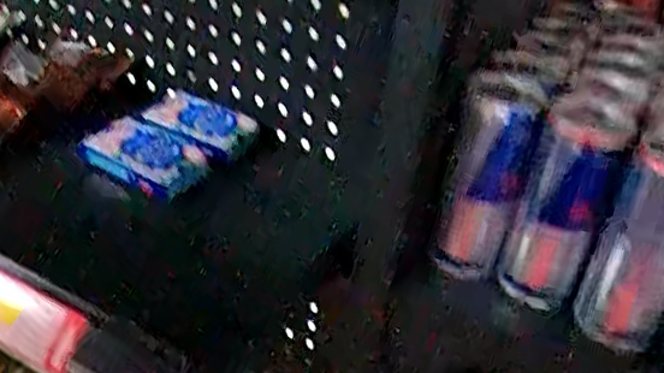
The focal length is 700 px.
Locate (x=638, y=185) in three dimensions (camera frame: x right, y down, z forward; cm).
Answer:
(18.5, 0.0, 42.2)

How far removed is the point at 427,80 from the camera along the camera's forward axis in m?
0.460

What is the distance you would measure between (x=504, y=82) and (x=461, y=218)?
0.105 m

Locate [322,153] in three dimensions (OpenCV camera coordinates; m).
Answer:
(-0.008, -0.028, 0.591)

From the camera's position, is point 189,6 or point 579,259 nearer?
point 579,259

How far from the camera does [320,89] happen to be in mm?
563

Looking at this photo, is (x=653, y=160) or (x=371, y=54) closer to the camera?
(x=653, y=160)

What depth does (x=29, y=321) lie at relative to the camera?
1.416 ft

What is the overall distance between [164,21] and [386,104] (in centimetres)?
21.6

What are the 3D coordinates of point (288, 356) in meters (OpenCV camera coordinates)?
(-0.048, 0.187, 0.765)

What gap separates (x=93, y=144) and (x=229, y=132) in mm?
107

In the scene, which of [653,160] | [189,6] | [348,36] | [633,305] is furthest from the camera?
[189,6]

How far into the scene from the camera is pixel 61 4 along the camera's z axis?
65.3 centimetres

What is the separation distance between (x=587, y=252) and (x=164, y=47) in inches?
15.28

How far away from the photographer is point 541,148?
0.436 metres

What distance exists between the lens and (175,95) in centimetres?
61.8

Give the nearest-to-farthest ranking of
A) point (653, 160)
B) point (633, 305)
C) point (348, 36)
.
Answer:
point (653, 160)
point (633, 305)
point (348, 36)

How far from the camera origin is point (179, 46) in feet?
1.983

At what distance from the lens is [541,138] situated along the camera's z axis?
42.7 centimetres

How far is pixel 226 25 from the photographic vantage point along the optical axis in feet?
1.872

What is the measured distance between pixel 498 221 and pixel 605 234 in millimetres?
70

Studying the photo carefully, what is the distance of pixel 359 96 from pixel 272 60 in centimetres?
7.9
